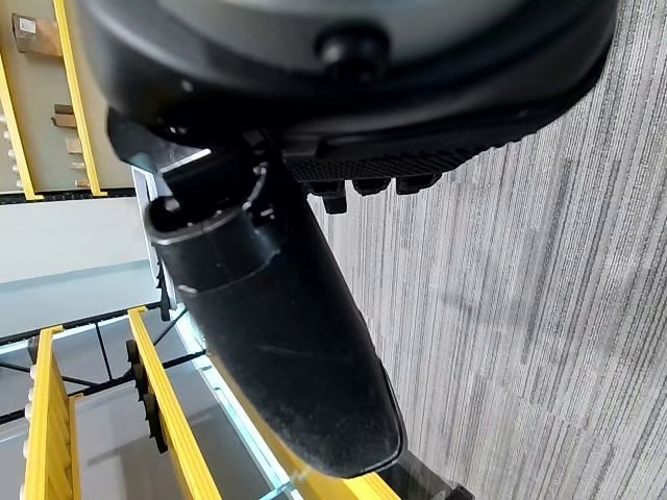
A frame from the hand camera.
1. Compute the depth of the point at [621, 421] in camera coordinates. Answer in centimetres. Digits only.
53.0
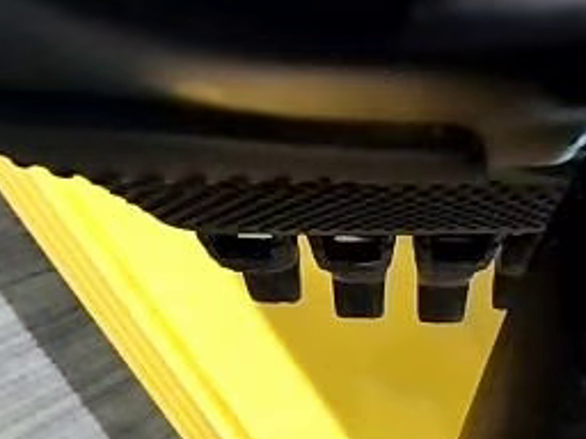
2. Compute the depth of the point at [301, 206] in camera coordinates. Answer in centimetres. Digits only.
9.9
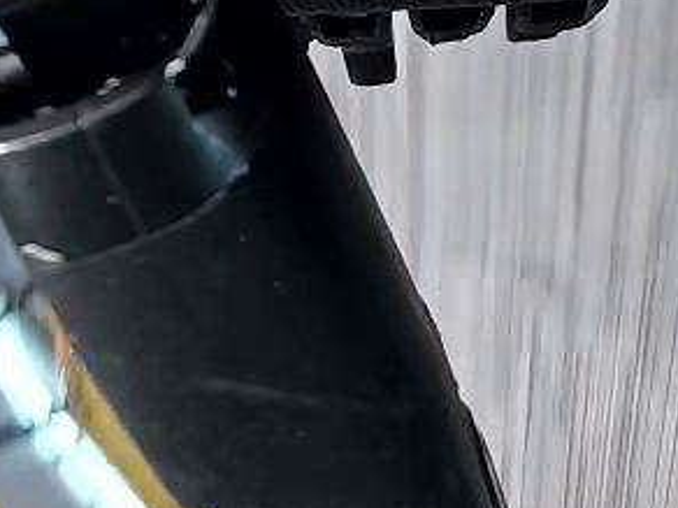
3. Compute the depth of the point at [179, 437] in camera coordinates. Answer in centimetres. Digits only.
7.8
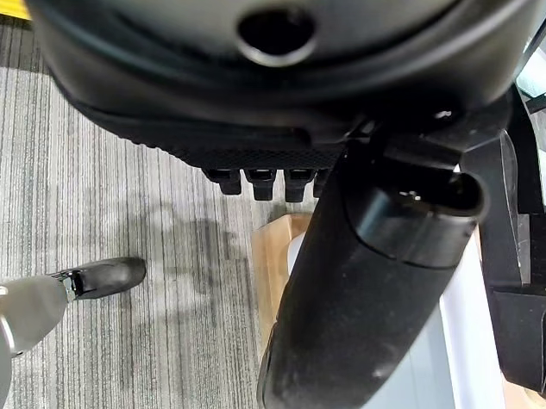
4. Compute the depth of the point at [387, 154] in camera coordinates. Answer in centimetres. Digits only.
6.1
